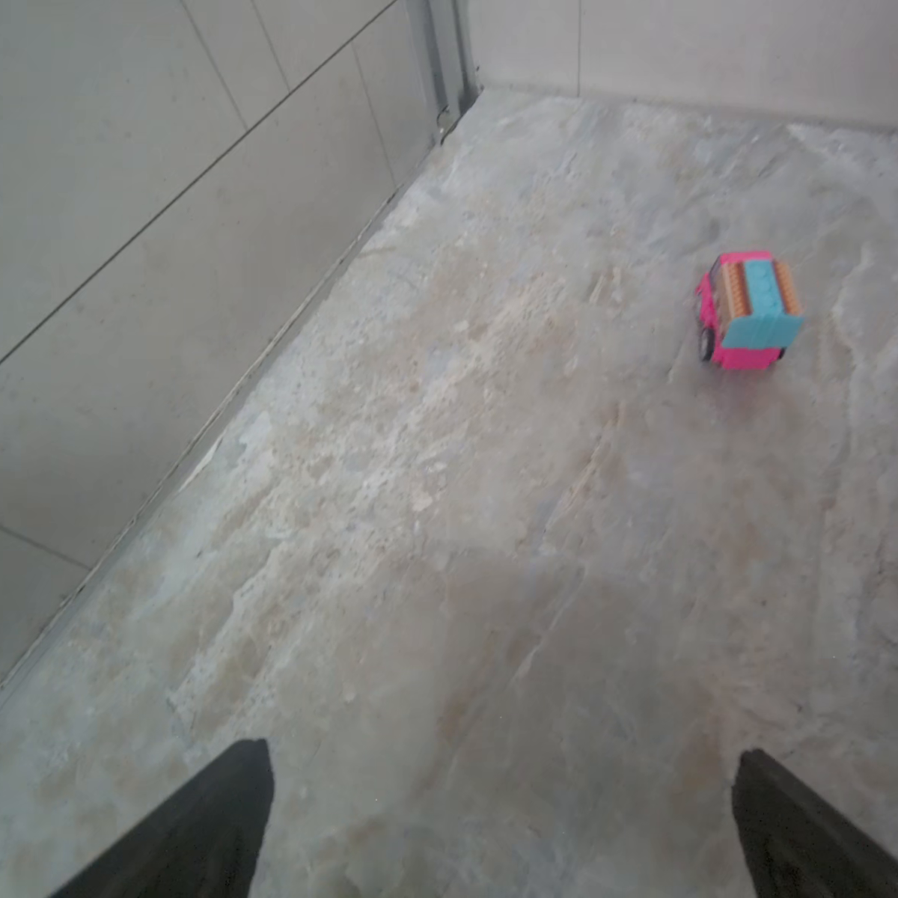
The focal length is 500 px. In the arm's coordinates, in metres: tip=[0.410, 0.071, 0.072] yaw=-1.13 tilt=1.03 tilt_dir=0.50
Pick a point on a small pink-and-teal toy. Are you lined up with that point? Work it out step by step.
Small pink-and-teal toy: pixel (747, 310)
Spot straight below the gripper: (540, 761)
Offset right in the image ≈ 0.081 m
Offset up in the image ≈ 0.132 m
Image right, in the arm's axes = (cos(yaw), sin(yaw)) = (cos(-1.13), sin(-1.13)) = (0.427, -0.904)
Image up, in the arm's axes = (-sin(yaw), cos(yaw)) = (0.904, 0.427)
Move = offset right * image right + offset up * image up = 0.081 * (0.427, -0.904) + 0.132 * (0.904, 0.427) = (0.154, -0.017) m
Goal = tip + move = (0.410, 0.071) + (0.154, -0.017) = (0.564, 0.054) m
Length of the move = sqrt(0.154^2 + (-0.017)^2) = 0.155 m
Lined up (within 0.02 m)? 0.155 >= 0.02, so no
